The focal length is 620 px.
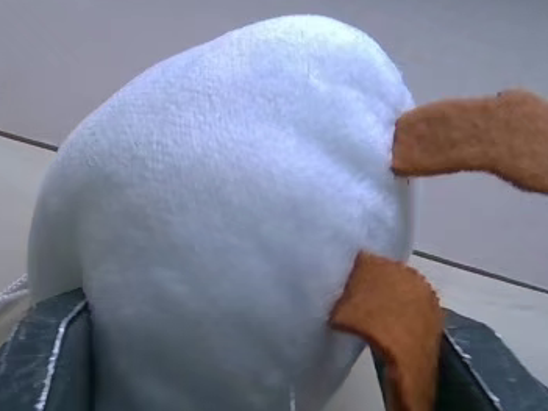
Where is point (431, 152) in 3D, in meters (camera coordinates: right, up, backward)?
(0.020, 0.007, -0.083)

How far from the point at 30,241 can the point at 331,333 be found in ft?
0.155

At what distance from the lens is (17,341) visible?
0.069 meters

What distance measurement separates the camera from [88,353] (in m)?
0.076

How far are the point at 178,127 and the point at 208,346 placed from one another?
0.095ft

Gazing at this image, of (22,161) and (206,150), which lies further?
(22,161)

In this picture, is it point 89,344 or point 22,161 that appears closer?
point 89,344

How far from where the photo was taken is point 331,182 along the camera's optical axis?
0.265 ft

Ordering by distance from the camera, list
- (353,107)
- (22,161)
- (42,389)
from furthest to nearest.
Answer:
(22,161) → (353,107) → (42,389)

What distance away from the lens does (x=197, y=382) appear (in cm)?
7.4

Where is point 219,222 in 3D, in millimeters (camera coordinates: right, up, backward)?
(-7, -2, -76)

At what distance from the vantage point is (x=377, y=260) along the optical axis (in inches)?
3.12

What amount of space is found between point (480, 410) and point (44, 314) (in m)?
0.053

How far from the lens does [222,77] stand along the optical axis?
0.282 ft

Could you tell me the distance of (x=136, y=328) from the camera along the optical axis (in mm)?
75

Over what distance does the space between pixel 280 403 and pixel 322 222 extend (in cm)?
2.3

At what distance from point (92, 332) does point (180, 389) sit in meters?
0.014

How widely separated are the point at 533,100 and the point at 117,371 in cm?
6.1

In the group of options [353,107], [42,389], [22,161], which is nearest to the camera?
[42,389]

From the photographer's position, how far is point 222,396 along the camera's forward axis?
7.4 cm

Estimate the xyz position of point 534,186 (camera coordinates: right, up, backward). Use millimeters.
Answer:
(30, 2, -77)

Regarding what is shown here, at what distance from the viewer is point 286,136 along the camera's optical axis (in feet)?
0.269

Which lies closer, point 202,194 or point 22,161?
point 202,194
